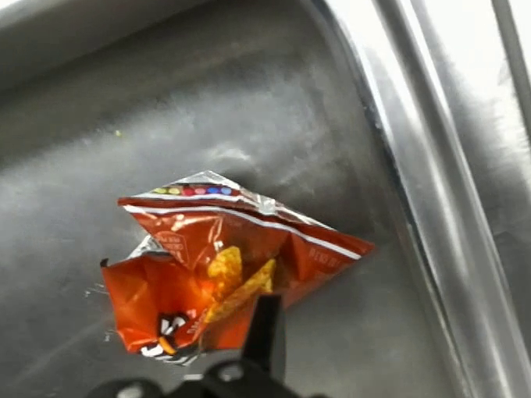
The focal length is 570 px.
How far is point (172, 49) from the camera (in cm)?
30.7
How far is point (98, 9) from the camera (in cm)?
22.3
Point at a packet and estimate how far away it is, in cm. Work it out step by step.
Location: (233, 248)
Edges: (109, 295), (324, 225)
Span in pixels = √((324 − 109)² + (295 − 225)²) = 226 px
Physical span ≈ 11.9 cm
Depth = focal length × physical span ÷ span in pixels = 570 × 11.9 ÷ 226 = 30.0 cm
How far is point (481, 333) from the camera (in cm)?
22.2
